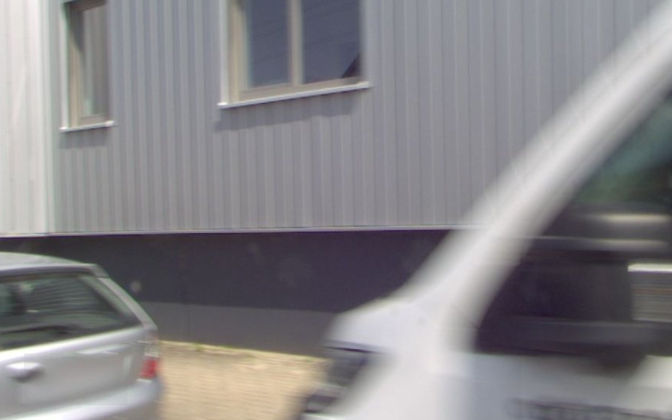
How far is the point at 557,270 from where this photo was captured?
5.73 ft

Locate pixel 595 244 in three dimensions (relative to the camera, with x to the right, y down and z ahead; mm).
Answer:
(517, 67, 1484)

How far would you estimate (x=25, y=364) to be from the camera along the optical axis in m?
3.80

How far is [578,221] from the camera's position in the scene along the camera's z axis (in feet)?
5.33

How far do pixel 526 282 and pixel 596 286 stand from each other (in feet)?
0.93

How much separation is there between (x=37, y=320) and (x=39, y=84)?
6609 mm

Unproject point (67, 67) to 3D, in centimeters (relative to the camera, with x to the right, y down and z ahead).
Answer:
(-347, -177, 1013)

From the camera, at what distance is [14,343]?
3836 mm

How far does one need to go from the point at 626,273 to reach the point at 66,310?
400cm

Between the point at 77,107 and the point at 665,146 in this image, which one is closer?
the point at 665,146

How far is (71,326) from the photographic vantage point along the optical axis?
419cm

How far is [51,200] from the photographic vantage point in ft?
33.6

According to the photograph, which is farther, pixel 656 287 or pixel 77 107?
pixel 77 107

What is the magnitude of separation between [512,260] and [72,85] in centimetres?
924

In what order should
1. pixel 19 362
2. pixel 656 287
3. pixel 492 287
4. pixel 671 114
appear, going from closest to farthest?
1. pixel 656 287
2. pixel 671 114
3. pixel 492 287
4. pixel 19 362

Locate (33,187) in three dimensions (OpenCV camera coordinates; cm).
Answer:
(-397, -28, 1026)

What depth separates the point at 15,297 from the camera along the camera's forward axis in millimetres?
5276

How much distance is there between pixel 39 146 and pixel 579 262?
32.2ft

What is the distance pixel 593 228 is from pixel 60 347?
3.18 m

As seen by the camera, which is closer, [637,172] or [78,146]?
[637,172]

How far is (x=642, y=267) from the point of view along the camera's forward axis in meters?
1.53

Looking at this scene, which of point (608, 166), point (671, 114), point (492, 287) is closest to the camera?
point (671, 114)

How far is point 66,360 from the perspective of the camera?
3992 mm
